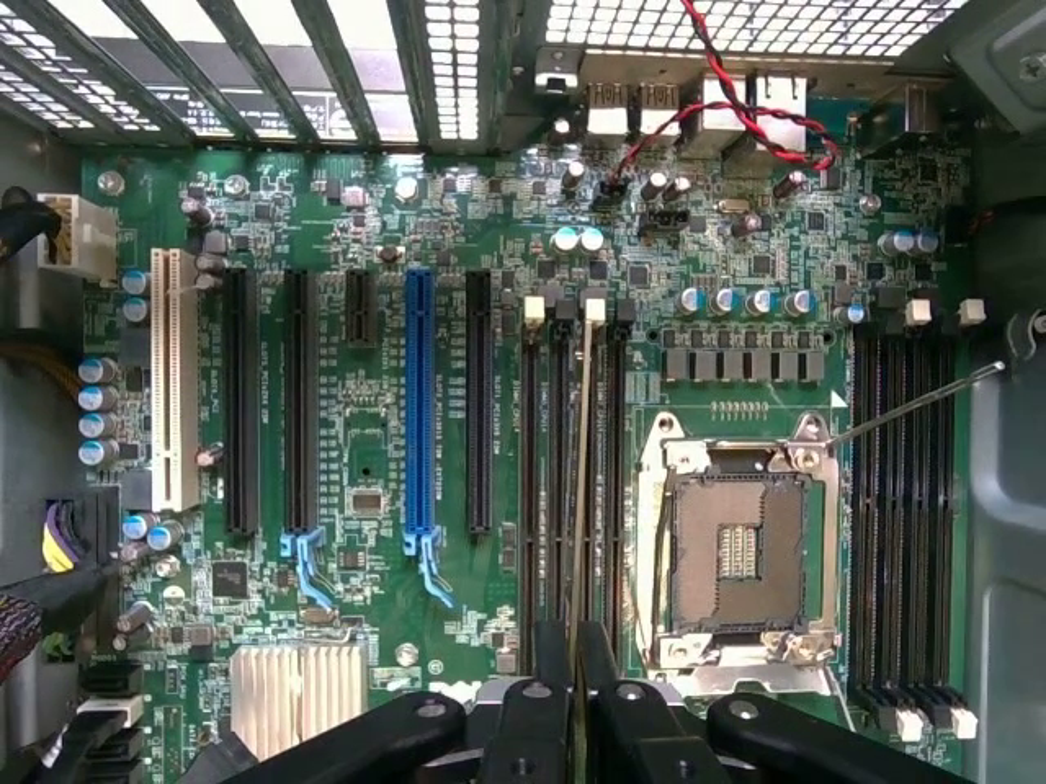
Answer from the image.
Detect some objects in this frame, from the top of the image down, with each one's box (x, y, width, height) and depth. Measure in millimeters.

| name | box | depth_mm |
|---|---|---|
| cylindrical capacitor | [771, 170, 36, 29] | 226 |
| cylindrical capacitor | [641, 172, 27, 29] | 221 |
| cylindrical capacitor | [662, 176, 29, 27] | 223 |
| cylindrical capacitor | [878, 230, 37, 26] | 235 |
| white expansion slot | [150, 248, 49, 263] | 208 |
| black memory slot | [221, 268, 39, 268] | 218 |
| black memory slot | [466, 270, 28, 266] | 225 |
| black memory slot | [284, 270, 35, 264] | 219 |
| cylindrical capacitor | [121, 270, 28, 26] | 213 |
| cylindrical capacitor | [708, 287, 27, 28] | 229 |
| cylindrical capacitor | [784, 289, 30, 29] | 230 |
| cylindrical capacitor | [745, 289, 28, 28] | 230 |
| cylindrical capacitor | [121, 297, 28, 26] | 213 |
| cylindrical capacitor | [77, 358, 41, 26] | 211 |
| cylindrical capacitor | [77, 385, 41, 27] | 211 |
| cylindrical capacitor | [78, 413, 38, 26] | 212 |
| cylindrical capacitor | [78, 439, 41, 28] | 211 |
| cylindrical capacitor | [121, 511, 38, 30] | 214 |
| cylindrical capacitor | [145, 521, 38, 31] | 215 |
| cylindrical capacitor | [114, 601, 41, 33] | 216 |

